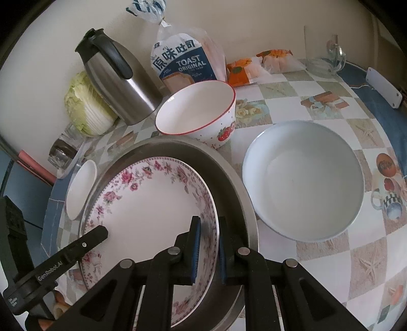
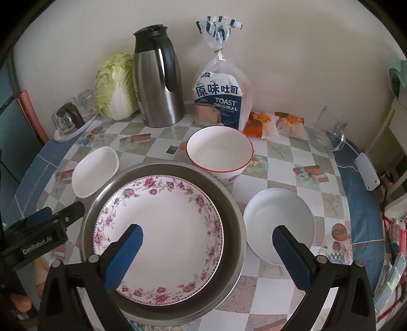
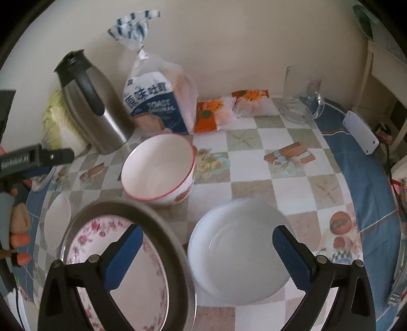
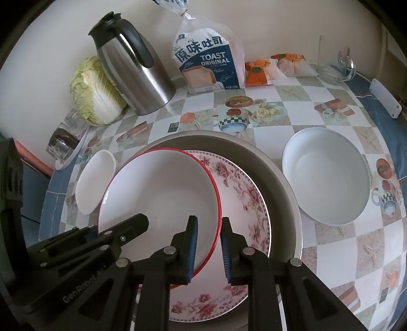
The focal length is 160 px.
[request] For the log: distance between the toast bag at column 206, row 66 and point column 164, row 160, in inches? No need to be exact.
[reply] 9 inches
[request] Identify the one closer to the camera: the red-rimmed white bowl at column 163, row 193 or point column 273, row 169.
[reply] point column 273, row 169
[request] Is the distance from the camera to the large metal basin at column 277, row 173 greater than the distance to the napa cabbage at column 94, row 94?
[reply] no
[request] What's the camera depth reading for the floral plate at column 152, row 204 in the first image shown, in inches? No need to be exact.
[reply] 7 inches
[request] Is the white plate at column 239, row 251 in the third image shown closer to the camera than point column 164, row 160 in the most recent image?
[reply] no
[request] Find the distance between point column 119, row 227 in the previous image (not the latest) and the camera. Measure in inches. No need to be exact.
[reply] 7 inches
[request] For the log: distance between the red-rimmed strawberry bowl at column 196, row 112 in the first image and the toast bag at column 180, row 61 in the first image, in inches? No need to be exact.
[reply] 4 inches
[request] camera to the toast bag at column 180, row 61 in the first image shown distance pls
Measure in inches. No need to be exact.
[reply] 9 inches
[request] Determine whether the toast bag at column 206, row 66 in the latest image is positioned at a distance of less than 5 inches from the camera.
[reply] no
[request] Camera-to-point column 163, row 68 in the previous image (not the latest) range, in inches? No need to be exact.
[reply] 8 inches
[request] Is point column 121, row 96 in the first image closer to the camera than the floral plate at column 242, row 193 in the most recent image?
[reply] no
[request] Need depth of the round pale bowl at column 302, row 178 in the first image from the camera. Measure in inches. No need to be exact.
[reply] 5 inches
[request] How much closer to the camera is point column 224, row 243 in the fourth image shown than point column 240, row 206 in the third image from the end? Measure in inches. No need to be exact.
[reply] 7 inches
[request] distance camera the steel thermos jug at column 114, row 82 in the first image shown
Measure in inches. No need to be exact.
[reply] 10 inches
